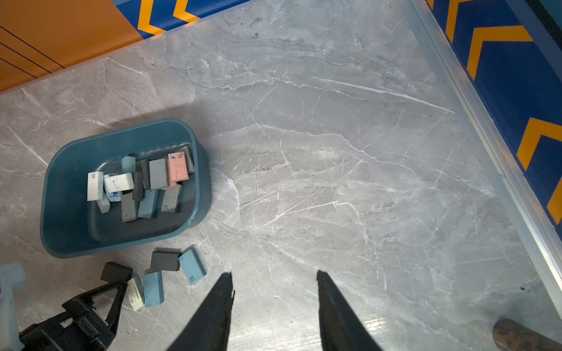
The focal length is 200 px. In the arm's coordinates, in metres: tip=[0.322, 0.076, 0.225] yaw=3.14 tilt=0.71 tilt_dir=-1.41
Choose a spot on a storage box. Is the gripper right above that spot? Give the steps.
Storage box: pixel (60, 170)
Going straight down, the gripper lands at: (295, 242)
Gap right in the picture: about -0.368 m
Gap up in the picture: about 0.100 m
Picture right, in the arm's axes = (cos(yaw), sin(yaw)) = (cos(3.14), sin(3.14)) = (-1.000, 0.002)
Picture up, in the arm's axes = (-sin(yaw), cos(yaw)) = (-0.002, -1.000)
Move = gap right * picture right + gap up * picture up = -0.368 * (-1.000, 0.002) + 0.100 * (-0.002, -1.000) = (0.368, -0.101) m
Target = tip + move = (0.322, 0.076) + (0.368, -0.101) = (0.690, -0.025) m
Length of the move = sqrt(0.368^2 + (-0.101)^2) = 0.382 m
Lined up (within 0.02 m)? 0.382 >= 0.02, so no
